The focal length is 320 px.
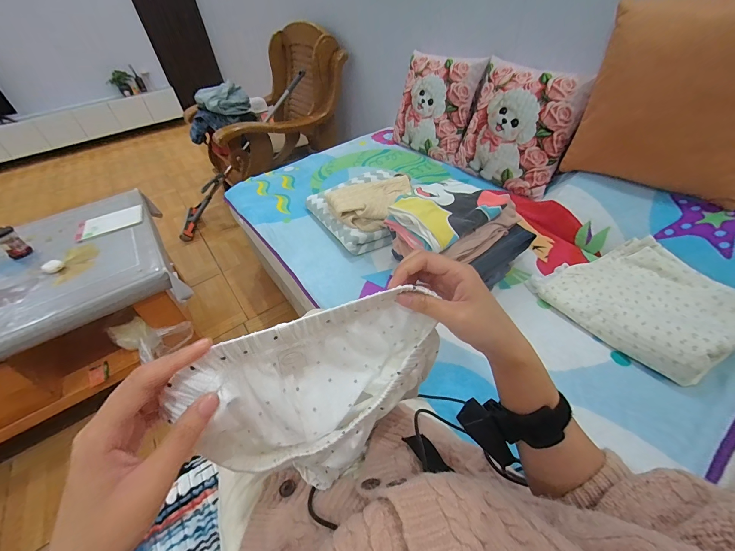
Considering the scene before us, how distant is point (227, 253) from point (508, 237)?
56.91 inches

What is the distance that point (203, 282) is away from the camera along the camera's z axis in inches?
61.73

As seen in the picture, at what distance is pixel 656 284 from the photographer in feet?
2.27

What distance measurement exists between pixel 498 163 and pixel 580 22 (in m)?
0.38

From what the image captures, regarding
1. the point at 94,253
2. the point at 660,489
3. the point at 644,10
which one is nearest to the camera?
the point at 660,489

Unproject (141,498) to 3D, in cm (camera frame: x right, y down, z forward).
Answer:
(-13.6, 13.4, 19.0)

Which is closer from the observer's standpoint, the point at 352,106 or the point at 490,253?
the point at 490,253

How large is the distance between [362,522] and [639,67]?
1051 mm

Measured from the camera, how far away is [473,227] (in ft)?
2.41

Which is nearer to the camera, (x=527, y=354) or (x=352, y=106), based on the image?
(x=527, y=354)

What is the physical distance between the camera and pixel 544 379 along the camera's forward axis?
0.30 meters

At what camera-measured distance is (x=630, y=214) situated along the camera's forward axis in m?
0.77

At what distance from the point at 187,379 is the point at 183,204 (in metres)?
2.37

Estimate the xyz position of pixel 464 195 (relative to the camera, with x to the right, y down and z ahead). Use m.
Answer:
(0.236, -0.194, 0.774)

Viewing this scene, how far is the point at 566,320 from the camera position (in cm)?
68.4

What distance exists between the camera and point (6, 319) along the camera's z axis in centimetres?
84.3

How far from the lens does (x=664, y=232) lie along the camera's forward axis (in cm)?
73.4

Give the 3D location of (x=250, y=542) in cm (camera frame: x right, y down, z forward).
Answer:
(-13.6, 31.1, 37.0)

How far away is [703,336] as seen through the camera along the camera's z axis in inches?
21.50

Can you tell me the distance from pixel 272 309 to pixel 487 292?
48.50 inches

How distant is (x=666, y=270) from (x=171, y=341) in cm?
136.8

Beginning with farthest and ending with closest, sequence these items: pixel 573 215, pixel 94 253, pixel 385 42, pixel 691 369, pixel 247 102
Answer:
pixel 247 102 > pixel 385 42 > pixel 94 253 > pixel 573 215 > pixel 691 369
